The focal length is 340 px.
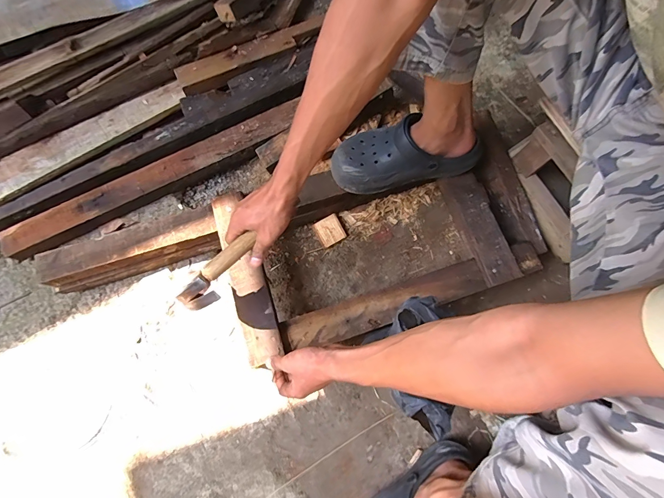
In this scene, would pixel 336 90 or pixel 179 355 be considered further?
pixel 179 355

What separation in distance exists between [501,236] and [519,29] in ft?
1.144

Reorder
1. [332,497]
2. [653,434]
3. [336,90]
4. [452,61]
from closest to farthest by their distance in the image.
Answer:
1. [653,434]
2. [336,90]
3. [452,61]
4. [332,497]

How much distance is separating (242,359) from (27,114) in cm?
71.5

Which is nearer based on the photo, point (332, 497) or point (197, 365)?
point (332, 497)

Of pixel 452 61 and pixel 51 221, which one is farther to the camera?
pixel 51 221

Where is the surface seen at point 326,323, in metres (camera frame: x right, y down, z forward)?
(-0.010, 0.131, 0.601)

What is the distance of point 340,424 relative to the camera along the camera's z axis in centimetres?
63.9

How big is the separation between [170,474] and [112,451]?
11.5 centimetres

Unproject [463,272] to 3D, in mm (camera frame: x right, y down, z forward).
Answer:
(243, 44, 633)

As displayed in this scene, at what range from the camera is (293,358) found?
0.471 meters

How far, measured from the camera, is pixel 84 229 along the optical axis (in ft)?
2.373

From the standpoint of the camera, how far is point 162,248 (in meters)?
0.651

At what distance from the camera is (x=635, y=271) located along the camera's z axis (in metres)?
0.321

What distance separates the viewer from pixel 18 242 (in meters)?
0.688

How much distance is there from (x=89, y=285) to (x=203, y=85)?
1.638ft

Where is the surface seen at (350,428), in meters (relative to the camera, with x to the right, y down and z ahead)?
(0.035, 0.333, 0.638)

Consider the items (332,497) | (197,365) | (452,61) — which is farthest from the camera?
(197,365)

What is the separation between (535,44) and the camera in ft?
1.314

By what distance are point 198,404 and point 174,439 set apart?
68mm

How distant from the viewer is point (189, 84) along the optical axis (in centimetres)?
78.2

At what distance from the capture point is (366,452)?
2.055 ft

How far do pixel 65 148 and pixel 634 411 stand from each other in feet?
3.309
